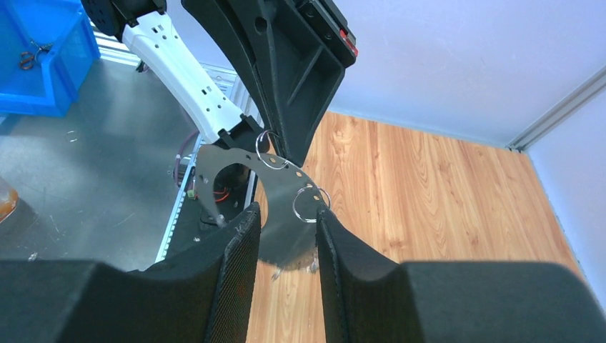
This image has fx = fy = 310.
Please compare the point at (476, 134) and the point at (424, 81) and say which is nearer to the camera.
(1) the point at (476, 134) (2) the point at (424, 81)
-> (2) the point at (424, 81)
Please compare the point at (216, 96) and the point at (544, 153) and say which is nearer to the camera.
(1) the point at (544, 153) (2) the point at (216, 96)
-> (2) the point at (216, 96)
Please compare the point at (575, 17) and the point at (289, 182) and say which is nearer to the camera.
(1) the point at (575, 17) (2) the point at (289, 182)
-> (2) the point at (289, 182)
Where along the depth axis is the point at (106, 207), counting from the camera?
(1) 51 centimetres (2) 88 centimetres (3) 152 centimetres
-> (1) 51 centimetres
